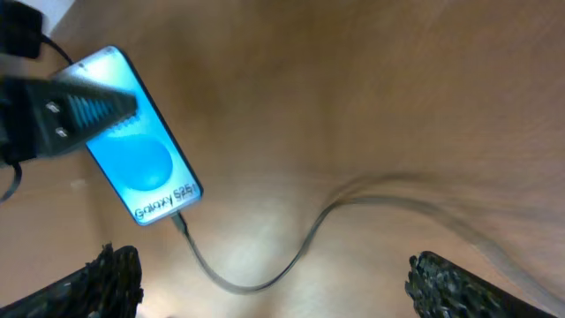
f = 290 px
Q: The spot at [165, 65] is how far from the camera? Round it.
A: About 46 centimeters
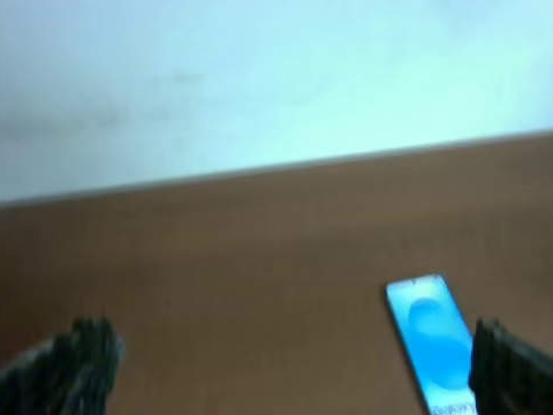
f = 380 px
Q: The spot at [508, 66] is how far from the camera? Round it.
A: About 52 centimeters
